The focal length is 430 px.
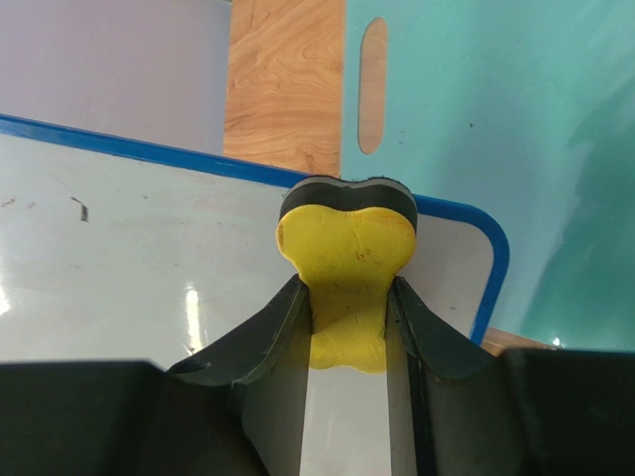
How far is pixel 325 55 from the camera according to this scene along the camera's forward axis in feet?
1.059

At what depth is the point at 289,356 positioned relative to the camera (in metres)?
0.092

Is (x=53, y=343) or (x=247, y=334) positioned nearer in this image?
(x=247, y=334)

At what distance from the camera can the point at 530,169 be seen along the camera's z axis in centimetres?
16.3

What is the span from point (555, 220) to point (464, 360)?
10.4cm

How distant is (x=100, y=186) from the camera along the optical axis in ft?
0.487

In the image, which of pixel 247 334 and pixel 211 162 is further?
pixel 211 162

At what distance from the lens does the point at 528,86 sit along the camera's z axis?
164mm

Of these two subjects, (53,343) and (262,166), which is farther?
(53,343)

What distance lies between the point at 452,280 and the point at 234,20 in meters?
0.513

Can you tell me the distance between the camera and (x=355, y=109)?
28.4cm

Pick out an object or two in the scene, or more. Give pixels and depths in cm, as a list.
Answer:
- yellow eraser [346,242]: 11.4 cm

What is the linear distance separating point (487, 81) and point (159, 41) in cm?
52.7

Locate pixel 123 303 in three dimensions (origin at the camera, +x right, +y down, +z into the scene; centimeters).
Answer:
(-7.4, 2.5, 16.8)

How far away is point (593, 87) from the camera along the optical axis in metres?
0.140

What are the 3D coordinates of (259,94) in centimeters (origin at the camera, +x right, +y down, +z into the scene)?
(-6.1, -15.4, 46.0)

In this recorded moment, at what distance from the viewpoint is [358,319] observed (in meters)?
0.129
